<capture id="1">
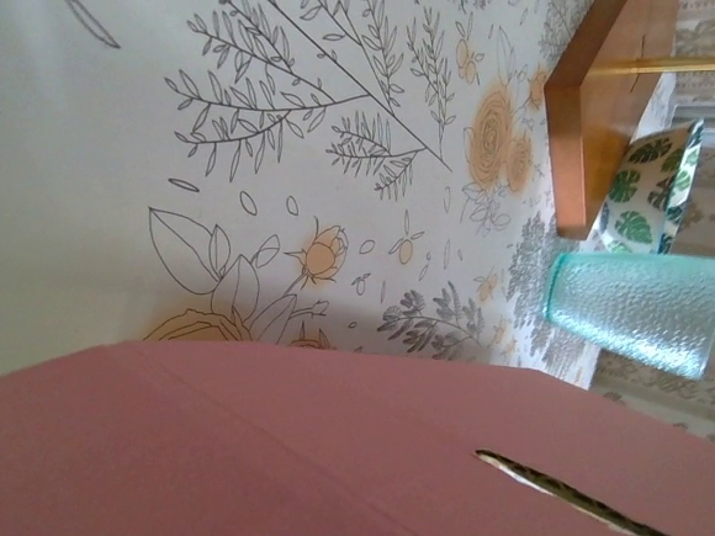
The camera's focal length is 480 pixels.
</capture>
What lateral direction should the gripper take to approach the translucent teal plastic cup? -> right
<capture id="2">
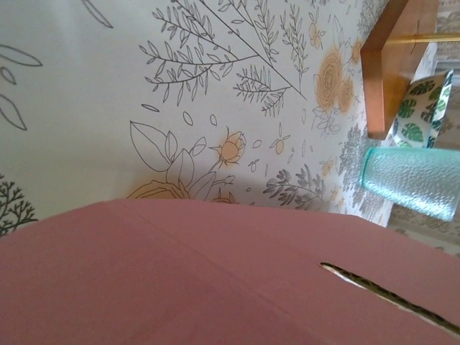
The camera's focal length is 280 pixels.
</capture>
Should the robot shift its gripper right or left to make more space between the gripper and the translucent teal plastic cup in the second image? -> left
